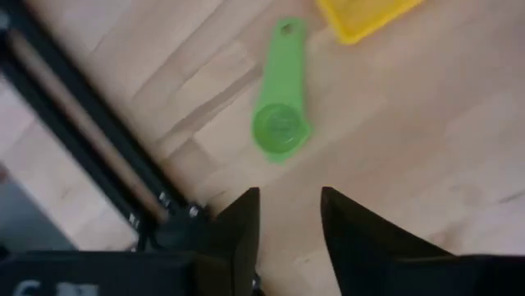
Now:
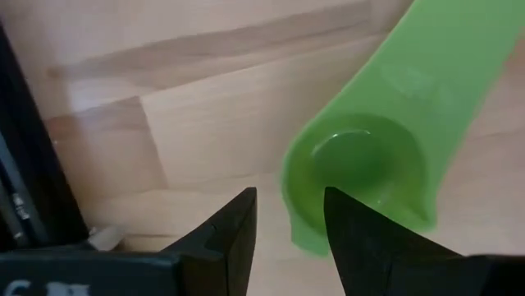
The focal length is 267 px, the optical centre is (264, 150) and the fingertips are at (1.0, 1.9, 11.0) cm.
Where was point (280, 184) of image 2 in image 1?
[257, 145]
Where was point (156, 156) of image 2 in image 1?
[207, 158]
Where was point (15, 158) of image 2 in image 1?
[154, 181]
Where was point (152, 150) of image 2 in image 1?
[205, 155]
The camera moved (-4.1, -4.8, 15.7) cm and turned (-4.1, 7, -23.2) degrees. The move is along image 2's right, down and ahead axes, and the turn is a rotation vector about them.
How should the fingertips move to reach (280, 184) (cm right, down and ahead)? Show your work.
Match in image 1: (257, 145)
Lens distortion: small
Corrected for the turn = (257, 145) rotated by (4.1, -7, 23.2) degrees = (231, 117)
Disparity in y = 117 - 184 = -67 px
Pixels from centre = 117 - 150 = -33 px
Depth = (focal length · move down - pixels from centre · move ahead) / disparity = (267 · (-4.8) - (-33) · 15.7) / (-67) = (-1281.6 - (-518.1)) / (-67) = -763.5 / (-67) = 11.4 cm
Right of the camera = (x - centre x) · depth / focal length = (280 - 264) · 11.4 / 267 = 0.7 cm
Down from the camera = (y - centre y) · depth / focal length = (184 - 150) · 11.4 / 267 = 1.5 cm
From the fingertips = (right, down, depth) - fingertips = (0.7, 1.5, 11.4) - (1.0, 1.9, 11.0) = (-0.3, -0.4, 0.4) cm
If I closed now, would that point be between the fingertips? maybe
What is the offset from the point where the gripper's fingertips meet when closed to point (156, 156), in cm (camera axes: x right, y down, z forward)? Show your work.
Match in image 1: (207, 158)
Lens distortion: small
Corrected for the turn = (207, 158) rotated by (4.1, -7, 23.2) degrees = (178, 109)
Disparity in y = 109 - 156 = -47 px
Pixels from centre = 109 - 150 = -41 px
Depth = (focal length · move down - pixels from centre · move ahead) / disparity = (267 · (-4.8) - (-41) · 15.7) / (-47) = (-1281.6 - (-643.7)) / (-47) = -637.9 / (-47) = 13.6 cm
Right of the camera = (x - centre x) · depth / focal length = (156 - 264) · 13.6 / 267 = -5.5 cm
Down from the camera = (y - centre y) · depth / focal length = (156 - 150) · 13.6 / 267 = 0.3 cm
From the fingertips = (right, down, depth) - fingertips = (-5.5, 0.3, 13.6) - (1.0, 1.9, 11.0) = (-6.5, -1.6, 2.6) cm
If I closed now, would that point be between the fingertips? no
